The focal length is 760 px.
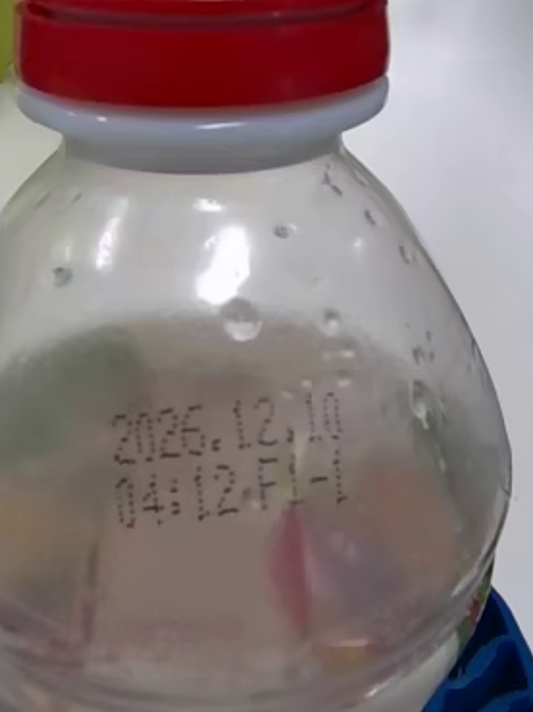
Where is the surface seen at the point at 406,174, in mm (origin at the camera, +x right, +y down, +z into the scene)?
(85, -111, 461)

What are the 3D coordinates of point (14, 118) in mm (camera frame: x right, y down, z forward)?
(-141, -133, 407)

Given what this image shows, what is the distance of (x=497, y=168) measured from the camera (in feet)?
1.59

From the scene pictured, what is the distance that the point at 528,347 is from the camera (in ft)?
1.35

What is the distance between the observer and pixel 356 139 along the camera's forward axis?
467 millimetres

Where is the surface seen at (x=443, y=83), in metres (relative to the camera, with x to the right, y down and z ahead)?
(0.122, -0.189, 0.521)

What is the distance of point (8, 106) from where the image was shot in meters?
0.41

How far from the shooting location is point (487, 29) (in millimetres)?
573

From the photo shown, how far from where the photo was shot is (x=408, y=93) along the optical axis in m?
0.51

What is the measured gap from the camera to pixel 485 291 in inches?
16.74

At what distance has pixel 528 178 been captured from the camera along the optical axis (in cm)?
48.7

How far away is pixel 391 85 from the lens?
0.51 metres
